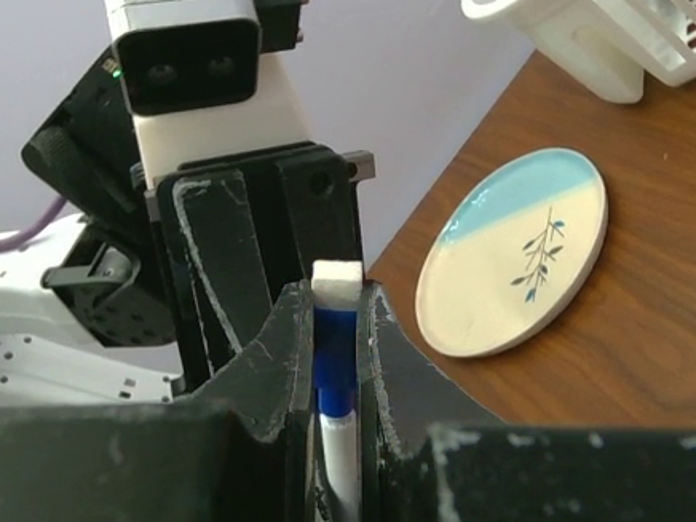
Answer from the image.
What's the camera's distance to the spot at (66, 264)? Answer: Approximately 33.9 centimeters
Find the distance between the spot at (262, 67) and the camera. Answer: Approximately 20.3 centimeters
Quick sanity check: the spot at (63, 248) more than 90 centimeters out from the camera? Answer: Nope
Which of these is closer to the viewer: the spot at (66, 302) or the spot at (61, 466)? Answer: The spot at (61, 466)
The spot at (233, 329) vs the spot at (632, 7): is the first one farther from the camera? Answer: Nope
